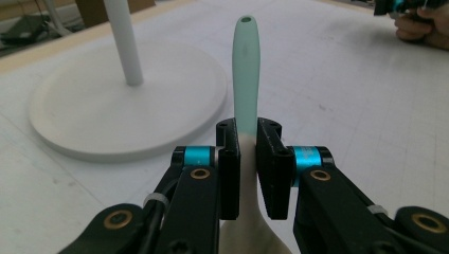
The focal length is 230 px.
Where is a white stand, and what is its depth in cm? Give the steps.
Location: (106, 121)
Opposite edges: (30, 110), (224, 95)
Size in pixels = sqrt((224 - 30)**2 + (110 - 95)**2) = 195 px
Physical size ~ 19.4 cm
Distance = focal length * physical size / size in pixels = 230 * 19.4 / 195 = 22.9 cm
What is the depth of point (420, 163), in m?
0.214
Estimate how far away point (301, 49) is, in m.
0.366
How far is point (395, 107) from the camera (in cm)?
27.2
